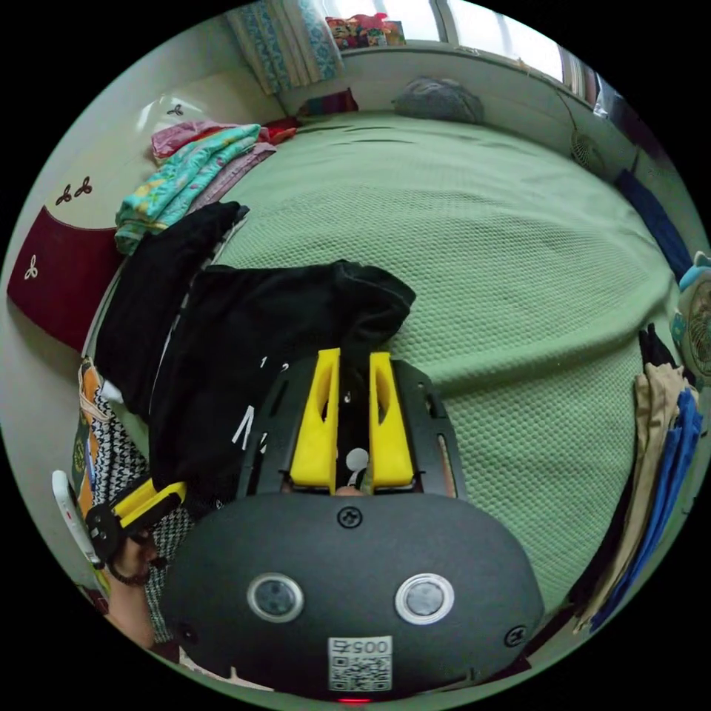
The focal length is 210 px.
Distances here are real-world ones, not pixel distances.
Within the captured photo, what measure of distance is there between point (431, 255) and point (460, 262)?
36 mm

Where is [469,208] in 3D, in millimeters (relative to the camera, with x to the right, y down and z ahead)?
(179, -237, 245)

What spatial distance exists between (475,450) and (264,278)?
308mm

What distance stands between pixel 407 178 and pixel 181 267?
1.417ft

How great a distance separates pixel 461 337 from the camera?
0.188m

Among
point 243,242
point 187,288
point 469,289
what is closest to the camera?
point 469,289

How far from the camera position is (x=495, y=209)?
236 millimetres

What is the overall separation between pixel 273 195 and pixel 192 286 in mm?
288

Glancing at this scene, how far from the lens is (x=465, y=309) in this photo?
19.9 cm

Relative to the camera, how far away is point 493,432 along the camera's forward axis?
159 millimetres

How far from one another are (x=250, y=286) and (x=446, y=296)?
0.243m

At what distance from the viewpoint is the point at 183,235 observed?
0.274m

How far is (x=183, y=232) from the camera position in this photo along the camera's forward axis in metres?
0.280

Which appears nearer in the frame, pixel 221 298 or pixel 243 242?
pixel 221 298

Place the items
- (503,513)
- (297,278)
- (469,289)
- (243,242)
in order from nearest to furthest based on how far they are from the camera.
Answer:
(503,513)
(469,289)
(297,278)
(243,242)

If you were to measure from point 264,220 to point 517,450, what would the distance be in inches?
20.10

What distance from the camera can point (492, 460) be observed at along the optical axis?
152 millimetres

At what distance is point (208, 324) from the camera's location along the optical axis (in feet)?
0.805

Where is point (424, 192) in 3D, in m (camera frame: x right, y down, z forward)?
(0.119, -0.282, 0.273)

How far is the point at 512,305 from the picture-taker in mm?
189

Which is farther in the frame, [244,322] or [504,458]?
[244,322]

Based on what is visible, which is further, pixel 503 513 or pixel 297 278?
pixel 297 278

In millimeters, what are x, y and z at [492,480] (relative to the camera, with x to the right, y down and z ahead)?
(125, 107, 146)
